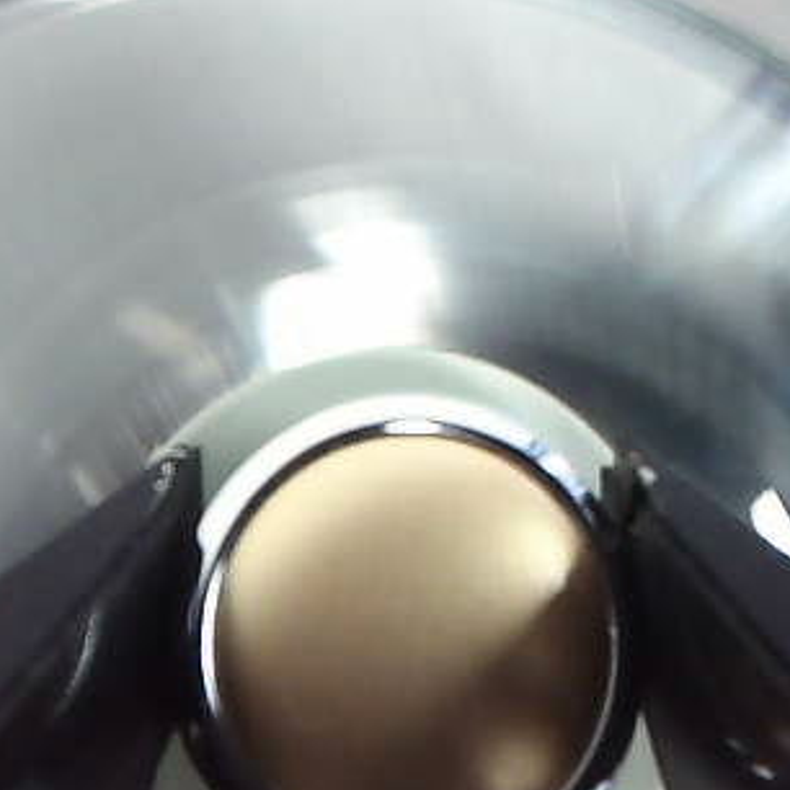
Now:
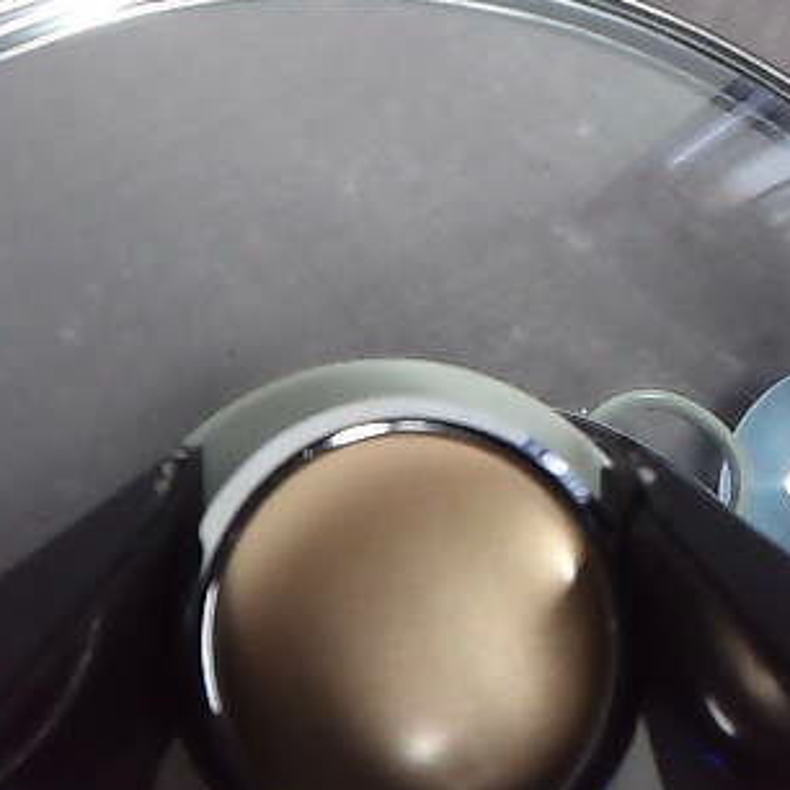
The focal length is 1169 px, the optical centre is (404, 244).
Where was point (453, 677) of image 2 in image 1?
moved
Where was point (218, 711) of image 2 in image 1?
moved
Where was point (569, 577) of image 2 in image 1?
moved
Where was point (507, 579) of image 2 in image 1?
moved
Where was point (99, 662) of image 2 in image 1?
on the gripper
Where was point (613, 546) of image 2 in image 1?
on the gripper
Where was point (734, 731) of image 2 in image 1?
on the gripper
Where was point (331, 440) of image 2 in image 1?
moved
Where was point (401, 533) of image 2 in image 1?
moved
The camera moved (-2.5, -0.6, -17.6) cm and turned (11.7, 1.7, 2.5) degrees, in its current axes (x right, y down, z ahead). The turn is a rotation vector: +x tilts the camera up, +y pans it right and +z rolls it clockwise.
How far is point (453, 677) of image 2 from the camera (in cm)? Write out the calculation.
Same point in image 1: it moved, so can't triangulate
Estimated depth ~ 10.3 cm
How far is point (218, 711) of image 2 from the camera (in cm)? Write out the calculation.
Same point in image 1: it moved, so can't triangulate
Estimated depth ~ 10.5 cm
